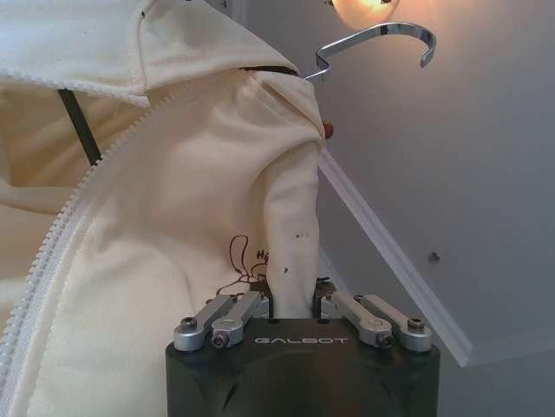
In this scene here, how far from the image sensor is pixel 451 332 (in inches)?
89.41
